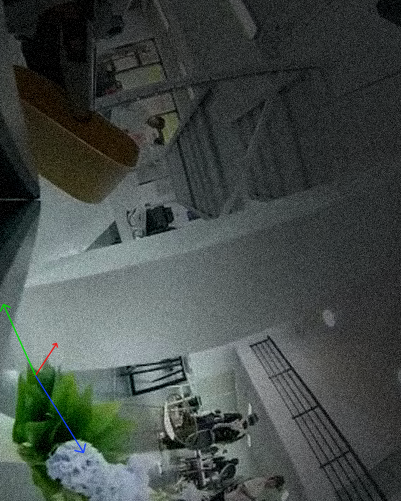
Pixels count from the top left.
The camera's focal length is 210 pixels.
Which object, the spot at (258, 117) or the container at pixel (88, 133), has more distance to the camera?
the spot at (258, 117)
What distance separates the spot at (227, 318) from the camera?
19.0 in
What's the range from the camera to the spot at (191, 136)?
41.3 in
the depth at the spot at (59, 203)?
37.8 in
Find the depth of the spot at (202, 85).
21.3 in
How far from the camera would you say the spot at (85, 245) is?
48.5 in
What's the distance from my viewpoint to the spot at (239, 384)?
221.3 in
